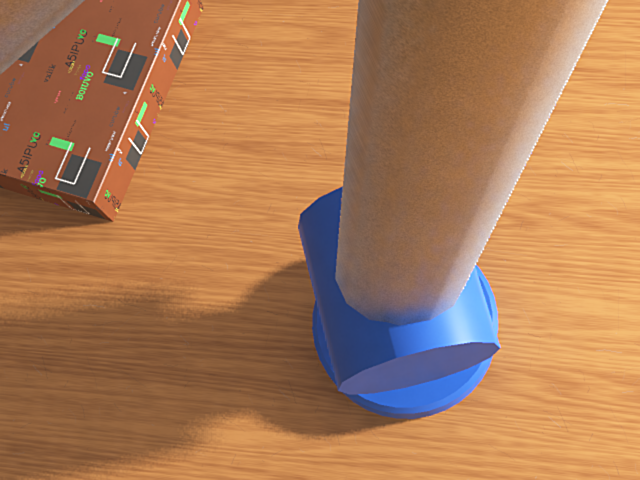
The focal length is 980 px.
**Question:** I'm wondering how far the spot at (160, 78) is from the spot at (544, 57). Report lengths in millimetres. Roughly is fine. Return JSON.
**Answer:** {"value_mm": 584}

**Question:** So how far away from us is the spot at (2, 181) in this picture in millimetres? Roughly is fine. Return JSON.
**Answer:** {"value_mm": 828}

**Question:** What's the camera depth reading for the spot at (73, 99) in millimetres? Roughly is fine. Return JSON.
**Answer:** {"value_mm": 818}

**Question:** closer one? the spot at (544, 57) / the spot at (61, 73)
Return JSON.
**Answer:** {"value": "spot at (544, 57)"}

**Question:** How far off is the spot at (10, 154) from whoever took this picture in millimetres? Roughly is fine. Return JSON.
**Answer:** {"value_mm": 810}

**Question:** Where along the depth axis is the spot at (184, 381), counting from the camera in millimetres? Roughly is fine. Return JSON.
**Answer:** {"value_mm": 780}

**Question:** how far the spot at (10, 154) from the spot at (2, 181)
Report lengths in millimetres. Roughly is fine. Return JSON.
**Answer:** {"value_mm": 31}

